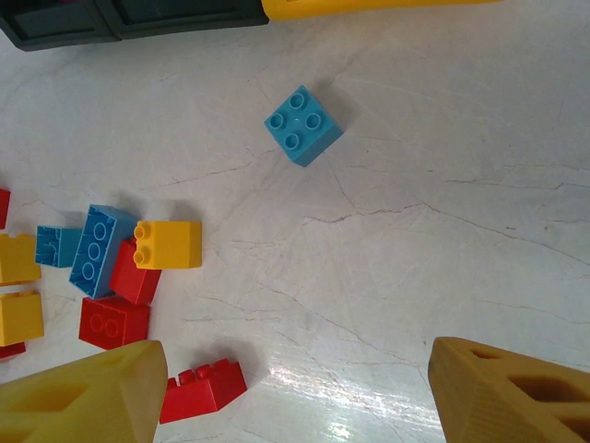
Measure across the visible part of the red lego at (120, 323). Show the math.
Actual span ~ 5.3 cm
Opposite edges: (80, 319), (148, 326)
Apparent span = sqrt((148 - 80)**2 + (326 - 319)**2) = 68 px
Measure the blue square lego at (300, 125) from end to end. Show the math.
Actual span ~ 3.5 cm
Opposite edges: (282, 105), (323, 151)
Apparent span = sqrt((323 - 282)**2 + (151 - 105)**2) = 62 px
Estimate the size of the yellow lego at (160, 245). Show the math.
Actual span ~ 4.2 cm
Opposite edges: (136, 245), (201, 245)
Apparent span = 201 - 136 = 65 px
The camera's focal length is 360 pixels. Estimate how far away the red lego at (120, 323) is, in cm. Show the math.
Depth = focal length * actual span / apparent span = 360 * 5.3 / 68 = 28.1 cm
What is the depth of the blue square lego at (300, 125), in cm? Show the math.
Depth = focal length * actual span / apparent span = 360 * 3.5 / 62 = 20.3 cm
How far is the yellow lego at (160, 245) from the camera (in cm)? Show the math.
Depth = focal length * actual span / apparent span = 360 * 4.2 / 65 = 23.3 cm
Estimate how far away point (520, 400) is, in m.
0.061
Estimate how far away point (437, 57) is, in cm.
19.1
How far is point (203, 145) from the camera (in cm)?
25.5
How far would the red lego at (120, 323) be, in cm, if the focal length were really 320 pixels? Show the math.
Depth = focal length * actual span / apparent span = 320 * 5.3 / 68 = 24.9 cm
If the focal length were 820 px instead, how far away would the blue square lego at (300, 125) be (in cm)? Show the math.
Depth = focal length * actual span / apparent span = 820 * 3.5 / 62 = 46.3 cm
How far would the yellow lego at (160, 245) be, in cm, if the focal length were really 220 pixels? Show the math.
Depth = focal length * actual span / apparent span = 220 * 4.2 / 65 = 14.2 cm
